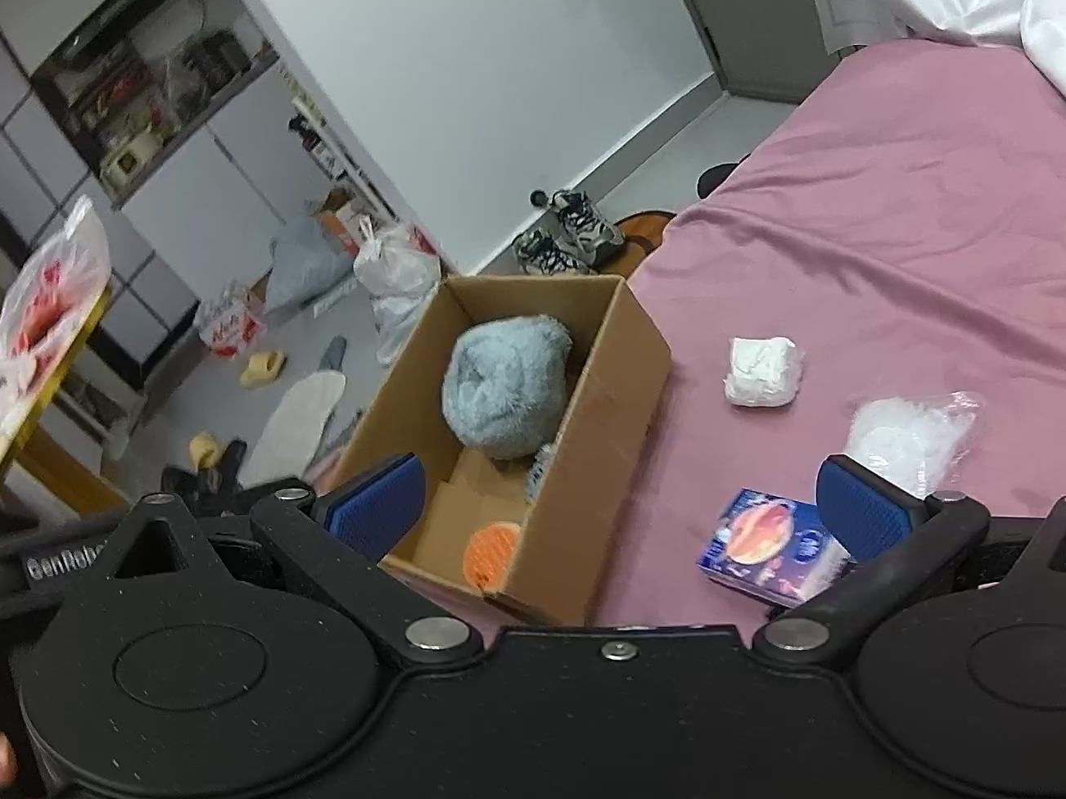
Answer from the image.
1. Cropping slivers off the image's upper edge, which object is lost sooner, the blue tissue packet @ (770, 545) or the white folded wad?
the white folded wad
2. Which vertical edge of the frame is not the closest one to the blue tissue packet @ (770, 545), right or left?
left
